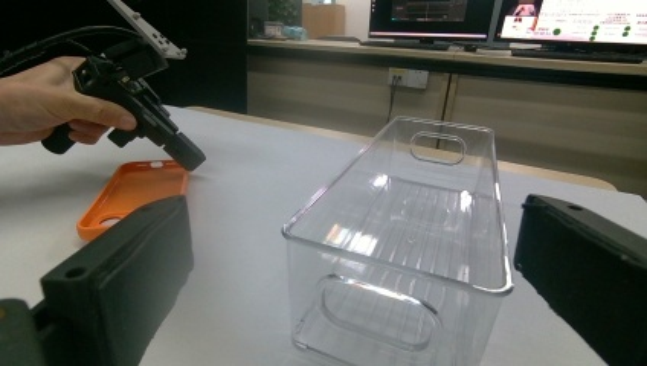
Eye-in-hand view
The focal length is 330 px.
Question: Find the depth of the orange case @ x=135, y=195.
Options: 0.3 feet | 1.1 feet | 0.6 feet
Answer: 1.1 feet

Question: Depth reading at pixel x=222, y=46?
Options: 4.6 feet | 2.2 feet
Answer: 4.6 feet

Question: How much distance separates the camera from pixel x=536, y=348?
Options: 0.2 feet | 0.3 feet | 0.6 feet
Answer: 0.6 feet

